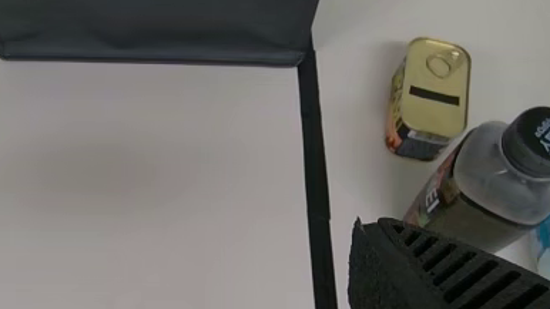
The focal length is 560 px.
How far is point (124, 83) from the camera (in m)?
0.525
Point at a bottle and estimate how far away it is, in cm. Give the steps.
Pixel: (493, 190)
Edges: (459, 146), (548, 215)
Apparent span = √((548 - 459)² + (215 - 146)²) = 113 px
True span ≈ 6.7 cm
Distance from the camera = focal length × true span / apparent span = 560 × 6.7 / 113 = 33.2 cm
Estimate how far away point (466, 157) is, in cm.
35.9
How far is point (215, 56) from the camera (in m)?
0.523
